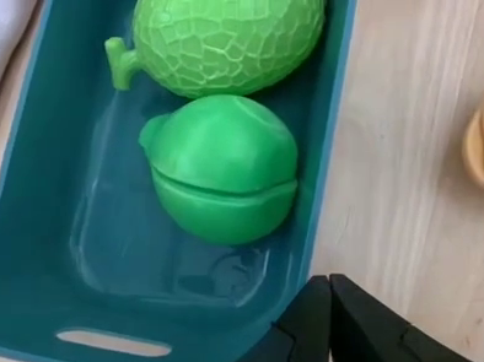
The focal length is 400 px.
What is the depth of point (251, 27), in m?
0.131
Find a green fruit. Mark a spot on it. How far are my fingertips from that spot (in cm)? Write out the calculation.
Where the fingertips would meet: at (327, 290), depth ≈ 10.9 cm
Green fruit: at (219, 47), depth ≈ 13.2 cm
Ahead = object depth − fingertip depth = 13.2 − 10.9 = 2.3 cm
Right of the fingertips ≈ -3.4 cm
Down from the fingertips ≈ -7.7 cm
Straight-line distance = √(ahead² + right² + down²) = √(2.3² + (-3.4)² + (-7.7)²) = 8.7 cm
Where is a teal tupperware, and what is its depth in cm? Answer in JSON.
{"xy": [78, 261], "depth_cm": 16.0}
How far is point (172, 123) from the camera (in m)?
0.132
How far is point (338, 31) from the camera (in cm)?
13.5
